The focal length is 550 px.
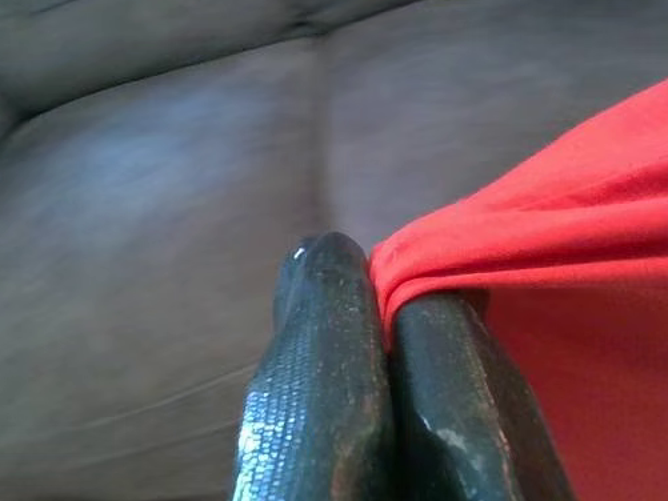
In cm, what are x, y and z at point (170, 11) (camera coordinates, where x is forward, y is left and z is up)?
(79.6, 24.9, 36.3)

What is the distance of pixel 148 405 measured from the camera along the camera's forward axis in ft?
1.464

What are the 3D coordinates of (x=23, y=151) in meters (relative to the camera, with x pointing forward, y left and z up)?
(0.785, 0.459, 0.147)

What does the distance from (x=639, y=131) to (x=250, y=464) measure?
0.072 m

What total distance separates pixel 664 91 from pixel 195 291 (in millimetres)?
403

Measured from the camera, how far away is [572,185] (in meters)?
0.073

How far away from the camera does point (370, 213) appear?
0.452 metres

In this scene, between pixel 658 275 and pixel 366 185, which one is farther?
pixel 366 185

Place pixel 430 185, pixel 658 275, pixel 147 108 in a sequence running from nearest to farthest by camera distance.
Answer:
pixel 658 275, pixel 430 185, pixel 147 108

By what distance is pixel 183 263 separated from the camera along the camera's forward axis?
464mm

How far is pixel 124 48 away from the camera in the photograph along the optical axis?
82.0cm

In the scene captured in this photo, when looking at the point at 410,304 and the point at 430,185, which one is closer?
the point at 410,304

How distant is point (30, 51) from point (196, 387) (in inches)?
26.91

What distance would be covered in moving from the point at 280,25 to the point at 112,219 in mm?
449

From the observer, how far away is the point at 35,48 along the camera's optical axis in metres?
0.827

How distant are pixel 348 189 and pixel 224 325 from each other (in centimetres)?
15.8

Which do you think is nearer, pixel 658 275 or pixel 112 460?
pixel 658 275

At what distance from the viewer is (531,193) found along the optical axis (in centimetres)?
7.5

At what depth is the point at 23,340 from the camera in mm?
466

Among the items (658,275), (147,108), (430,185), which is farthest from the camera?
(147,108)

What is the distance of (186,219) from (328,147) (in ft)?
0.499

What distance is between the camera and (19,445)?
18.42 inches

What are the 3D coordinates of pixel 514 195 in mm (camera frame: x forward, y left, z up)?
(76, -26, 8)
